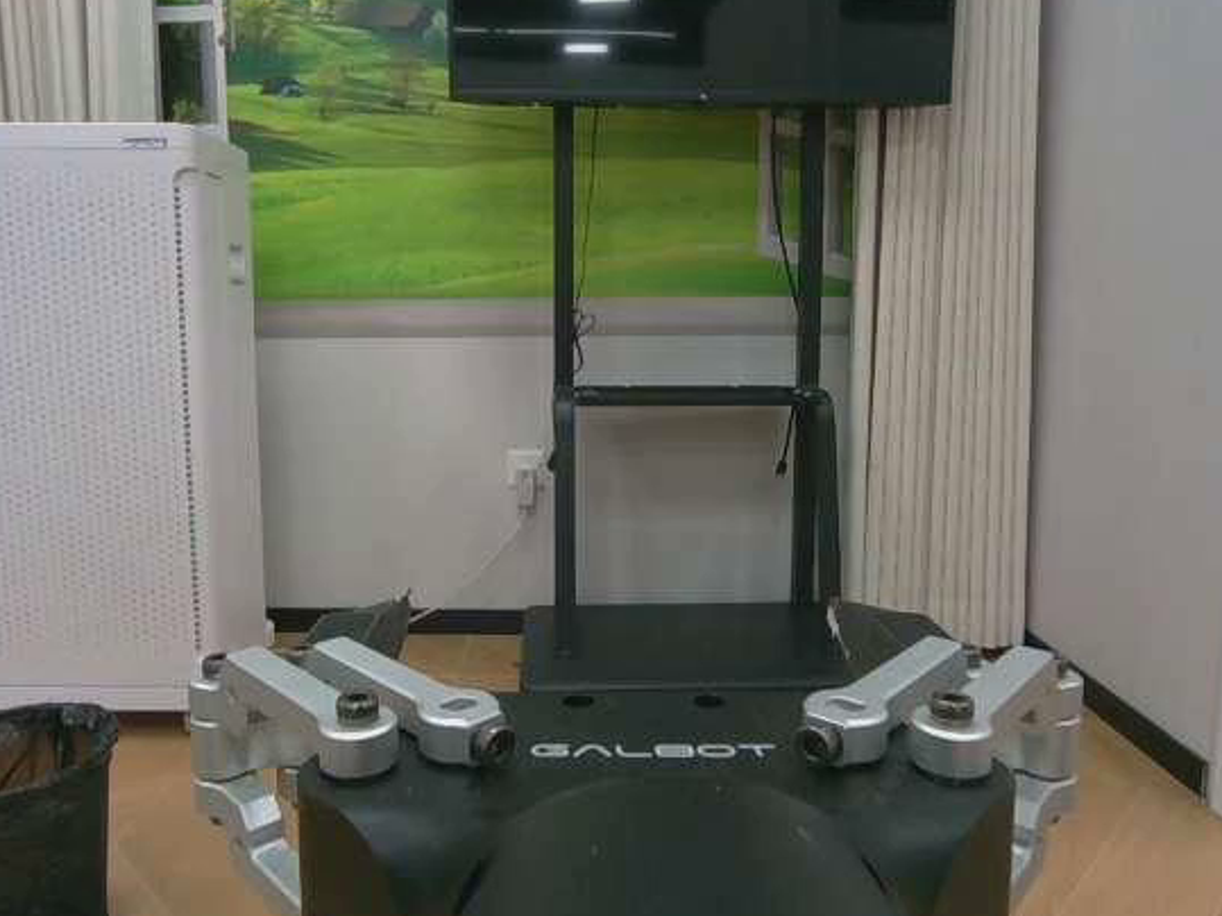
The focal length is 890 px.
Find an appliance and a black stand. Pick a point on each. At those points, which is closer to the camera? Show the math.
Appliance: pixel (62, 268), depth ~ 146.2 cm
Black stand: pixel (576, 645), depth ~ 175.8 cm
Compare the depths: 146.2 < 175.8
Closer to the camera: appliance
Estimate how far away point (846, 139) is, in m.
1.903
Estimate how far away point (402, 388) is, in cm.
201.0
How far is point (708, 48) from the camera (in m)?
1.674
